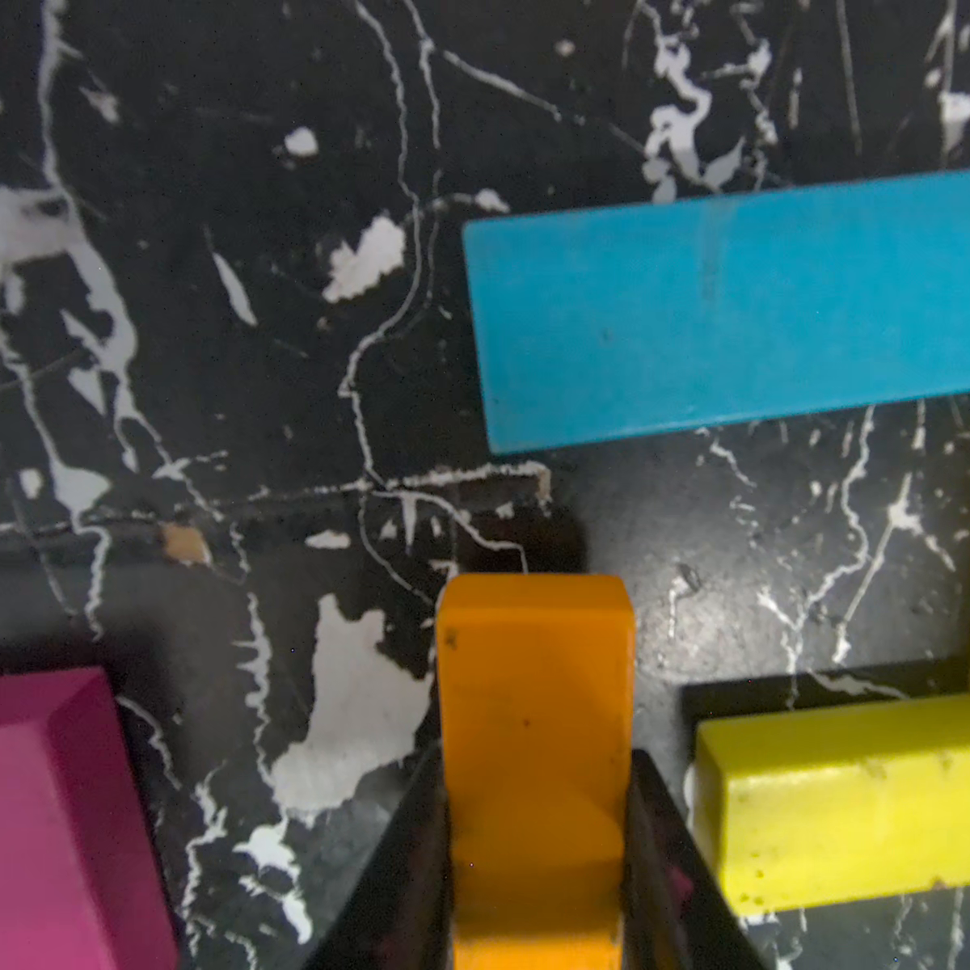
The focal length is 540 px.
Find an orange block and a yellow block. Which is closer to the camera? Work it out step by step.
Orange block: pixel (533, 634), depth ≈ 7.4 cm
Yellow block: pixel (900, 796), depth ≈ 9.5 cm
Compare the depths: 7.4 < 9.5
Closer: orange block
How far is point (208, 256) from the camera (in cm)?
8.1
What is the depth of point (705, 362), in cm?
7.5
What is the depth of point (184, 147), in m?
0.08
